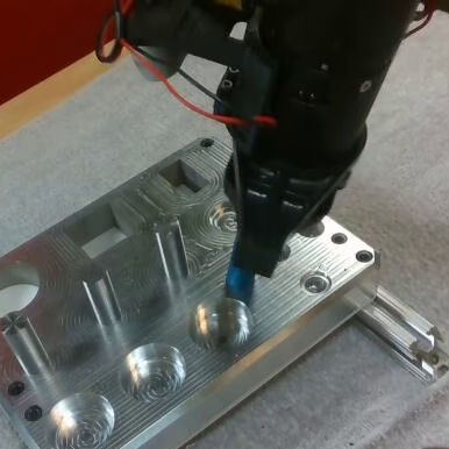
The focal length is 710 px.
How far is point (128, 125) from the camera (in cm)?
64.9
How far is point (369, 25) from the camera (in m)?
0.26
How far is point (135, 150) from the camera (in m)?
0.63
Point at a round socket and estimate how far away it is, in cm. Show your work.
Position in the image: (154, 370)
Opposite edges: (121, 386), (182, 356)
Apparent span = sqrt((182 - 121)^2 + (386 - 356)^2) = 68 px
Actual span: about 4.0 cm
Distance = focal length * actual span / apparent span = 710 * 4.0 / 68 = 41.8 cm
